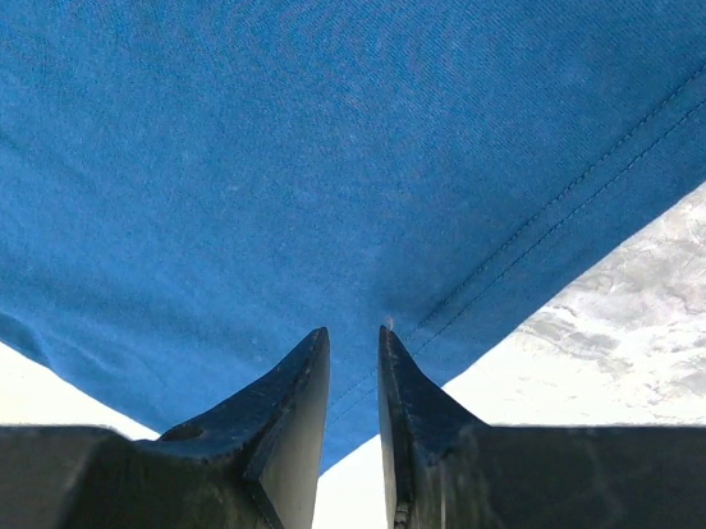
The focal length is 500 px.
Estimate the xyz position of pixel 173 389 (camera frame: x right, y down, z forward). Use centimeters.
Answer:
(-7.8, 5.5, 22.0)

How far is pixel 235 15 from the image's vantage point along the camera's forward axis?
0.121 metres

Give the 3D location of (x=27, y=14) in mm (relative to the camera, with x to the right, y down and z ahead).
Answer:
(-82, -63, 130)

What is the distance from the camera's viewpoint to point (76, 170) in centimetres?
15.7

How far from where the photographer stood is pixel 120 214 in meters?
0.166

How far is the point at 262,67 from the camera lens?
0.128 metres

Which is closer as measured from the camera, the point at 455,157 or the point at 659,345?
the point at 455,157

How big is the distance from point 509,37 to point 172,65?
0.276 ft

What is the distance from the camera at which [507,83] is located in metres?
0.120

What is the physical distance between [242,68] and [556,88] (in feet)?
0.255

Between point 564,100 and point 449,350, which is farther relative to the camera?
point 449,350

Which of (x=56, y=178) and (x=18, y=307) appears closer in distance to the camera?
(x=56, y=178)

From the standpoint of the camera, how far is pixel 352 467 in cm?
23.8

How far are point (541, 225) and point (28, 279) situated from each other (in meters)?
0.182

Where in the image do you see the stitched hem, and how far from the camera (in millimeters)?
(562,196), 135 millimeters

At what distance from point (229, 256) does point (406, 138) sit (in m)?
0.072

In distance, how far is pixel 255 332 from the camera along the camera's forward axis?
0.189m

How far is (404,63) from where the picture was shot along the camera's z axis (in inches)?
4.79
